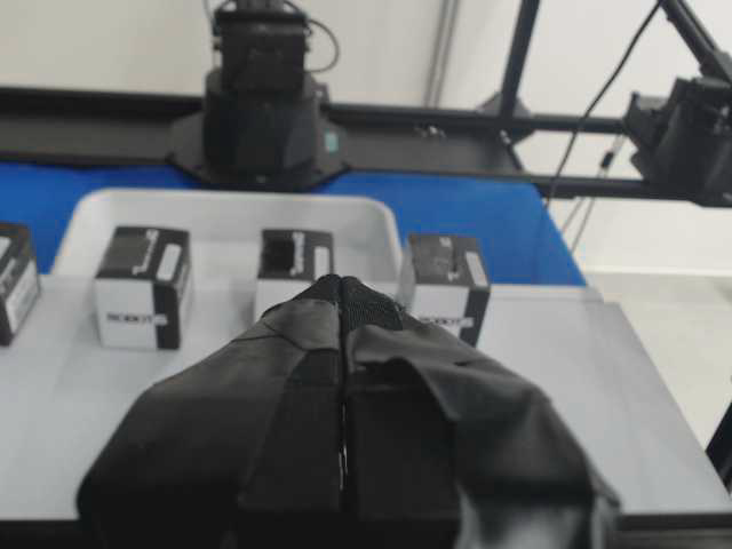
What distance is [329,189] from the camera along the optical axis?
2.514 ft

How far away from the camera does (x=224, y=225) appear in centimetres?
67.5

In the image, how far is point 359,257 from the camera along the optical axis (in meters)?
0.663

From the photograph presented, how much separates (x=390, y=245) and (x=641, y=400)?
0.850ft

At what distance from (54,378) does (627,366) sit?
365mm

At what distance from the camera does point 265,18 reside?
711 mm

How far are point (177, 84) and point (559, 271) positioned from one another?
1.149 metres

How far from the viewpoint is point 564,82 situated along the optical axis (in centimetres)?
170.4

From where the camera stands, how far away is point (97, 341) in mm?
458

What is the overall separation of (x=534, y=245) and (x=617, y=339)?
222 mm

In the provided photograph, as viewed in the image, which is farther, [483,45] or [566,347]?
[483,45]

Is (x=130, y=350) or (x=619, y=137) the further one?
(x=619, y=137)

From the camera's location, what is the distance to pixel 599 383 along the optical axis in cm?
47.0

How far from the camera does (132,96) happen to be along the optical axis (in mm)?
883

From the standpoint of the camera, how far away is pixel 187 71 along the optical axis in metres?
1.577

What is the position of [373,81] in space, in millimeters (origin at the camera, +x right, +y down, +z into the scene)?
(48, -417, 1616)

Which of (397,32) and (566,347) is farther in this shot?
(397,32)

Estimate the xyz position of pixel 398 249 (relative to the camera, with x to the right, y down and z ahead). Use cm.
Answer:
(4.1, -1.7, 63.9)

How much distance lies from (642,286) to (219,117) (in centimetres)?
169.4

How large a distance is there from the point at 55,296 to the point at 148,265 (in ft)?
0.316

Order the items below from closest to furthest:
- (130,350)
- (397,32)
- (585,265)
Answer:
(130,350) < (397,32) < (585,265)

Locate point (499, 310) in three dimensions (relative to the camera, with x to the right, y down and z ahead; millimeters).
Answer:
(106, 30, 523)

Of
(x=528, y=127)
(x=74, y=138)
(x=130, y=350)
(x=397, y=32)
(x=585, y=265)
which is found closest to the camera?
(x=130, y=350)
